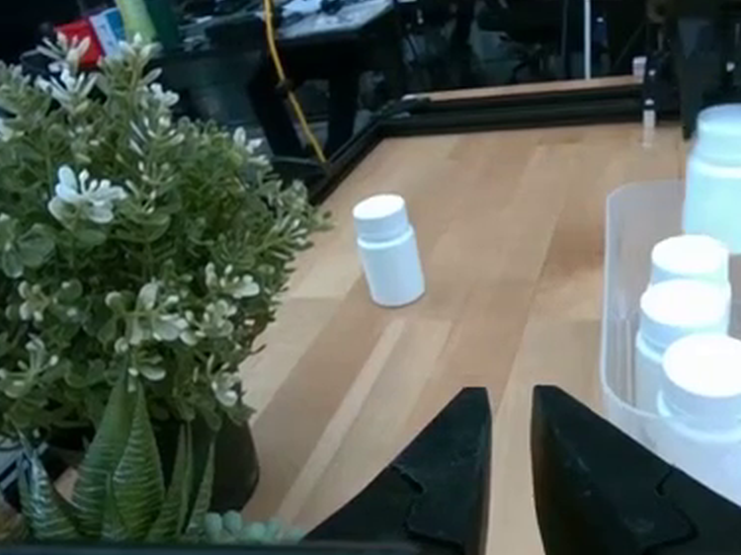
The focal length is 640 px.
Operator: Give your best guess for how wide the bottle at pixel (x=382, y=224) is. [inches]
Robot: Approx. 1.6in.
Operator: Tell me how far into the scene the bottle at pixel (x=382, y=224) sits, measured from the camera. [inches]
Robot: Approx. 17.0in.
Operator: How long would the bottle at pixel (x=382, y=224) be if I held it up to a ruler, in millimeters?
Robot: Approx. 78mm.
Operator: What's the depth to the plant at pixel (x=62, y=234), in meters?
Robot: Approx. 0.214m.
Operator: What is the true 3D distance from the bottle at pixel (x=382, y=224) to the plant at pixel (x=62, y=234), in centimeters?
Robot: Approx. 23.9cm.
